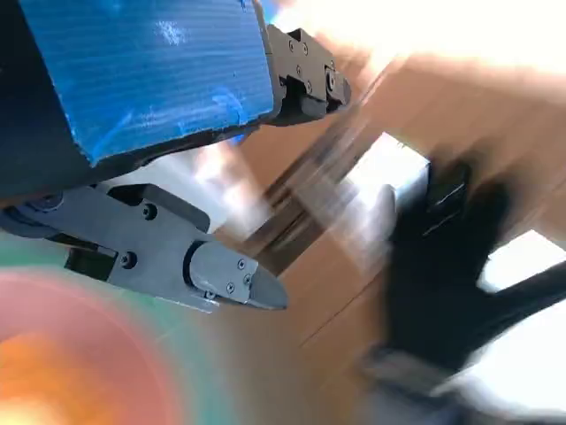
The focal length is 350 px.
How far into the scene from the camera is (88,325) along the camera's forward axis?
30.6cm

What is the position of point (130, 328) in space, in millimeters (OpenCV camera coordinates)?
(-139, 104, 318)

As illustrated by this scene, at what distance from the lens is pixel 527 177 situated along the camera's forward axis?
1.879m

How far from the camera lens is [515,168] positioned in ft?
6.419

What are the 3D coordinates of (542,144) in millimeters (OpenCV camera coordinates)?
(1483, -398, 1953)

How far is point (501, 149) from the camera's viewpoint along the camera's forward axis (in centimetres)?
209.2

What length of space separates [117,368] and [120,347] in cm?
1.8

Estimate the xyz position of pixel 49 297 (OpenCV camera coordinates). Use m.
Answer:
(-0.197, 0.070, 0.290)

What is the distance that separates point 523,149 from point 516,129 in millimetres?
182

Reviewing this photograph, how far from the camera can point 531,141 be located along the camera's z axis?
2005mm

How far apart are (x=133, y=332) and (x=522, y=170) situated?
7.265 feet

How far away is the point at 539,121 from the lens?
2060 mm

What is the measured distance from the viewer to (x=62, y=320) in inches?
11.78

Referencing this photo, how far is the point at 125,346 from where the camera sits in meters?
0.310

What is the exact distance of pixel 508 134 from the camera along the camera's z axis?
2.128 metres
